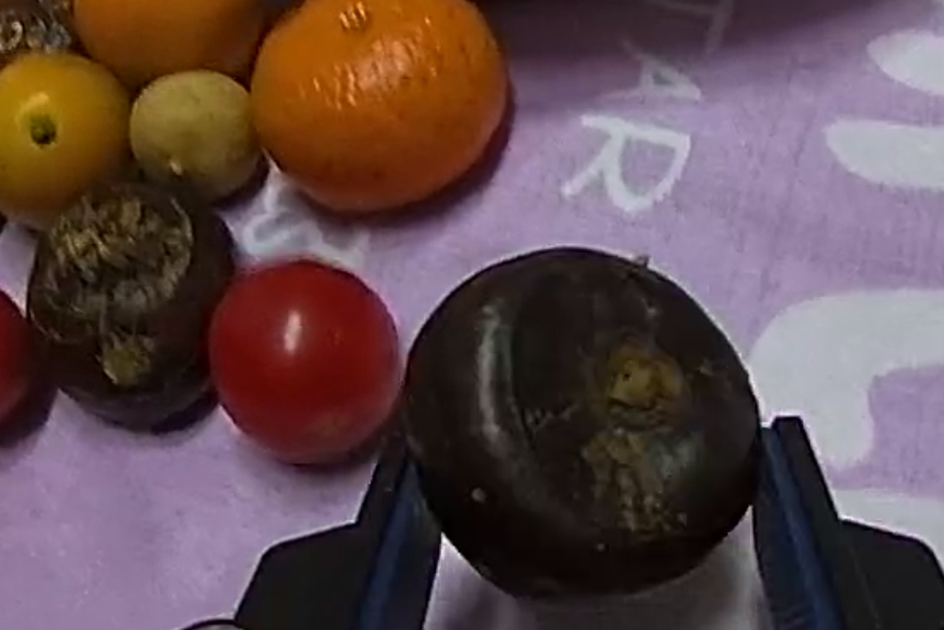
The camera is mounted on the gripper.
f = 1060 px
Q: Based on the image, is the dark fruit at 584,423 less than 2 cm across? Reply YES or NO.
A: NO.
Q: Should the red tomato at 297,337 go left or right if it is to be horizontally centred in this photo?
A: Right.
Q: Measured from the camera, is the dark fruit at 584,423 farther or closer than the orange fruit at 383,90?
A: Closer.
